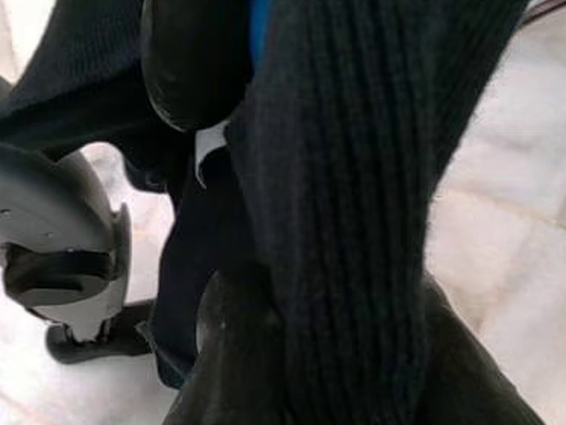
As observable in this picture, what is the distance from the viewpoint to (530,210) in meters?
0.886

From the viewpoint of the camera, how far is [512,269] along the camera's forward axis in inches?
33.33

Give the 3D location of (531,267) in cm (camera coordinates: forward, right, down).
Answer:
(84.8, 34.1, 7.7)

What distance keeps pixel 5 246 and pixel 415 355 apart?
0.401 meters

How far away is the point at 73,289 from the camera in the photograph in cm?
44.1

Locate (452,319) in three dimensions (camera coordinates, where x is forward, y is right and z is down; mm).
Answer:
(72, 20, 13)

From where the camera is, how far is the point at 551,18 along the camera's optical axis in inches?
40.63

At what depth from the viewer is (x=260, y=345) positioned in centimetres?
6.5

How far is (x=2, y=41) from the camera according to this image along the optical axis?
1.002 metres

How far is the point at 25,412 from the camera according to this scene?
736 millimetres

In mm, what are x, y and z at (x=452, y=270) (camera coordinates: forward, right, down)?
(845, 233, 81)

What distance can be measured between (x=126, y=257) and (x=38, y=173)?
151mm

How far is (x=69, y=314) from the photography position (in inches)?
20.36

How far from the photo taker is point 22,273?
410 mm
